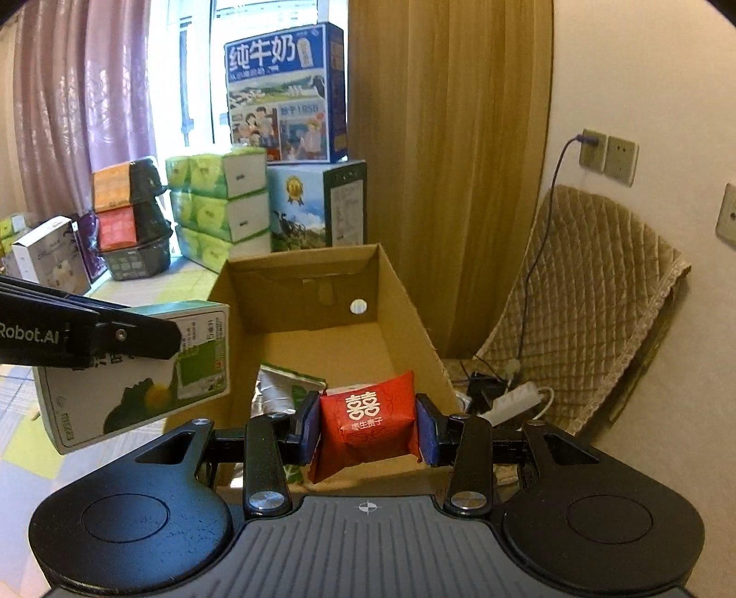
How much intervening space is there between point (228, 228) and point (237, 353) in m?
0.249

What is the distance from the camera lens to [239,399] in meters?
0.395

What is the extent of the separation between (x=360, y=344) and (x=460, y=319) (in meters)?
0.577

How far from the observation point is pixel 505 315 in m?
0.866

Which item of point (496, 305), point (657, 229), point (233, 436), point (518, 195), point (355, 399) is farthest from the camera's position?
point (496, 305)

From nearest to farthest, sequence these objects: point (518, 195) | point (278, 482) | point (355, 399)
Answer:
1. point (278, 482)
2. point (355, 399)
3. point (518, 195)

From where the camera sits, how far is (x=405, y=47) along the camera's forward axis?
56.0 centimetres

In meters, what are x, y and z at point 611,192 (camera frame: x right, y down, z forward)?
(0.496, -0.255, 0.539)

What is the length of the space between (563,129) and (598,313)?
0.457m

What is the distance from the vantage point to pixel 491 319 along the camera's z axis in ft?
3.319

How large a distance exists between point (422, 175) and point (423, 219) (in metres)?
0.111

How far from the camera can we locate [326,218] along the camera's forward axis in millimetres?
593

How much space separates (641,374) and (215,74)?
2.008 m

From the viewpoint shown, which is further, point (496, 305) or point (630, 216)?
point (496, 305)

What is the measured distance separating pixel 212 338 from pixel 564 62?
916 millimetres

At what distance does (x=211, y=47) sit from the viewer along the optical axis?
1.183 meters

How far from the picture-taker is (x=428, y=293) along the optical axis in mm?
924

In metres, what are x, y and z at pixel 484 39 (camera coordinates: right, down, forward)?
(0.263, -0.628, 0.555)

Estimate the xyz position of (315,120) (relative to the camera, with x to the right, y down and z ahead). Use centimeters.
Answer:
(-9.4, -35.7, 54.5)

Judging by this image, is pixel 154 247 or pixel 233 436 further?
pixel 154 247

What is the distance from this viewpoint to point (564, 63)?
0.552 metres

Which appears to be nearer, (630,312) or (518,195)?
(630,312)

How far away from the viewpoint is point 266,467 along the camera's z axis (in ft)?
0.224
